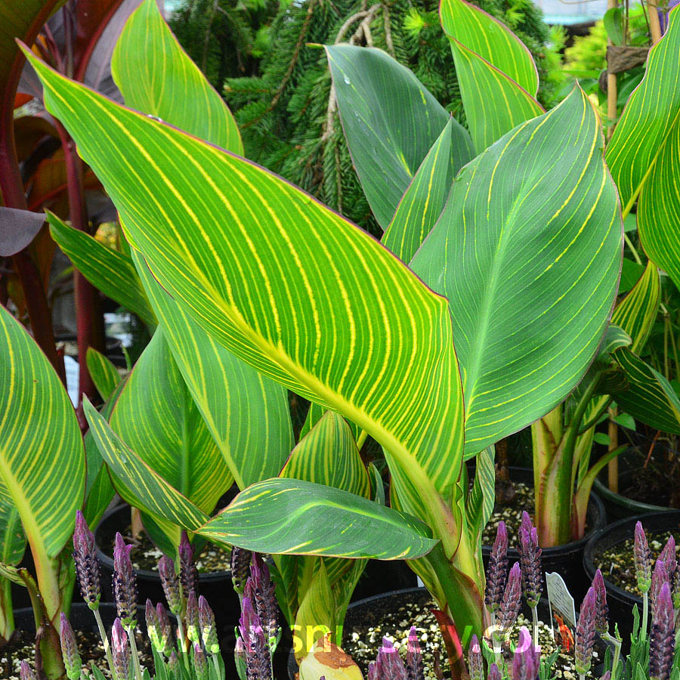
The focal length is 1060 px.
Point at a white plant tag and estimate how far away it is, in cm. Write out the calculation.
Pixel: (560, 601)
Opposite edges: (551, 572), (571, 627)
Size in pixels = √((571 - 551)² + (627 - 572)²) = 59 px
Actual size ≈ 7.0 cm
Depth = focal length × actual size / size in pixels = 1060 × 7.0 / 59 = 125.8 cm
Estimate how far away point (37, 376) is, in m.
1.26
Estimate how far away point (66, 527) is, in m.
1.30
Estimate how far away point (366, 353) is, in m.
1.00
